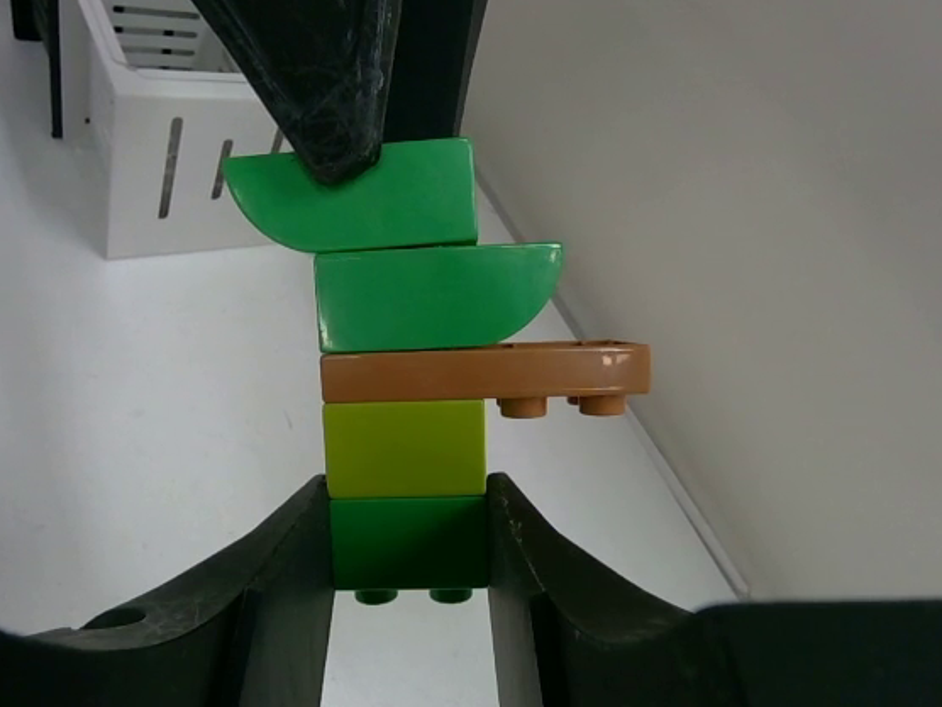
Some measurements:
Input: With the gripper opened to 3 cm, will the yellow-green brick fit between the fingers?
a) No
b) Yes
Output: b) Yes
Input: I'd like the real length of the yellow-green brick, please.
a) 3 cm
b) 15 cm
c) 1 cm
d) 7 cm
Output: a) 3 cm
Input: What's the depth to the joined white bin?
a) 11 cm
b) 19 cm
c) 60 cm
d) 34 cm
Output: d) 34 cm
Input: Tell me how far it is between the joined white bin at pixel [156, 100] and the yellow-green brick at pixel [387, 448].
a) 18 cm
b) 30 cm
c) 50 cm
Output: b) 30 cm
